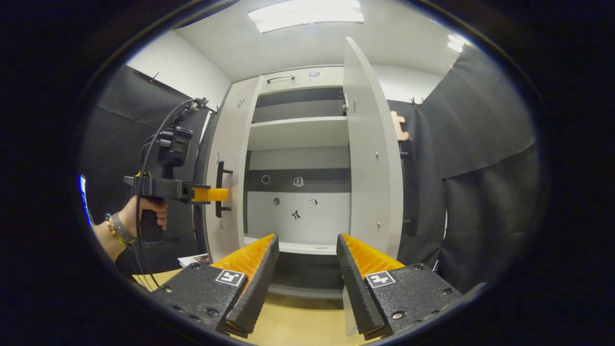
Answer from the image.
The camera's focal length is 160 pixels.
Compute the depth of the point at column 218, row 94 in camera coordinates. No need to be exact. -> Approximately 1.20m.
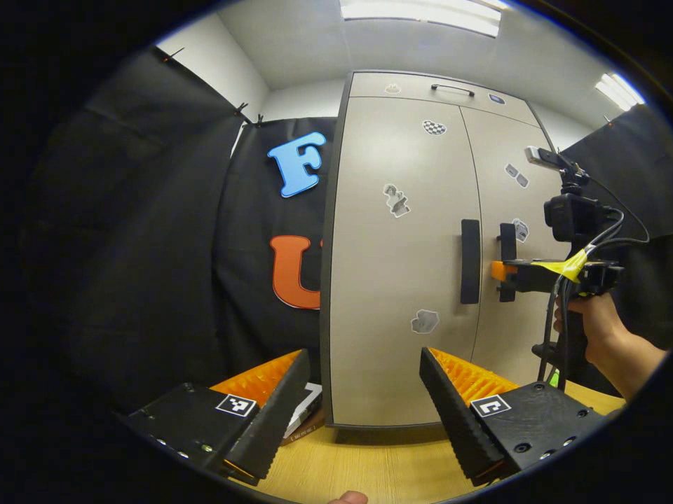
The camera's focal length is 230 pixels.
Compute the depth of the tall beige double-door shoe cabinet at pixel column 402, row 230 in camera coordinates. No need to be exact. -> Approximately 0.33m.
